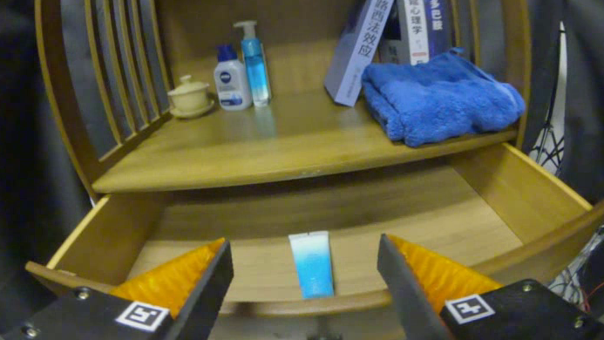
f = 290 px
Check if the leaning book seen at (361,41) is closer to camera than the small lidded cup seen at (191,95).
yes

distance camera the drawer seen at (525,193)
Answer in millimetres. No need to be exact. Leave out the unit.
255

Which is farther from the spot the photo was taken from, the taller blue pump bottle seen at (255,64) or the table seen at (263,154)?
taller blue pump bottle

